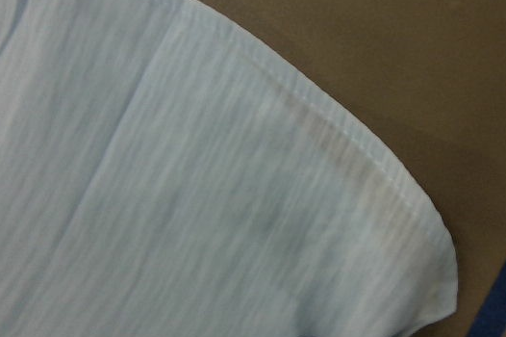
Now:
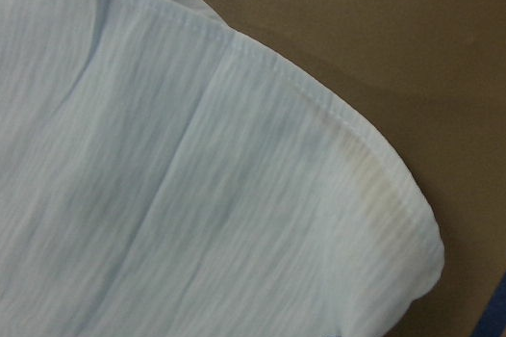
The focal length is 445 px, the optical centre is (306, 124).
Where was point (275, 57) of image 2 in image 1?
[231, 26]
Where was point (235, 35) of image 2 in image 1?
out of view
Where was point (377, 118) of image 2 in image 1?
[349, 96]
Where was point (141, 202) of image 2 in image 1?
[68, 194]
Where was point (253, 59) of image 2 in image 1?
[204, 25]
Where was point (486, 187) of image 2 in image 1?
[474, 176]
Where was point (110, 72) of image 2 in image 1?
[37, 41]
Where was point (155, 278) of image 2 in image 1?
[81, 286]
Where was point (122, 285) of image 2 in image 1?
[41, 294]
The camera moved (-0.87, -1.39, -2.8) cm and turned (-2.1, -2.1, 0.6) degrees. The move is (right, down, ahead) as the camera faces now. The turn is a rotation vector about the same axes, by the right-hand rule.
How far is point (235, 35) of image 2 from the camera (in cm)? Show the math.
In image 1: out of view, so can't triangulate
Depth by eye ≈ 19.1 cm
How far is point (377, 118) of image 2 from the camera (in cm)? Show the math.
In image 1: (349, 96)
Lens distortion: small
Corrected for the turn = (349, 96) rotated by (2.1, 2.1, -0.6) degrees = (365, 79)
Parallax in y = 79 - 118 = -39 px
Pixels from centre = 79 - 124 = -45 px
Depth = (focal length * move down - pixels from centre * move ahead) / parallax = (445 * (-1.39) - (-45) * (-2.8)) / (-39) = (-618.55 - 126) / (-39) = -744.55 / (-39) = 19.1 cm
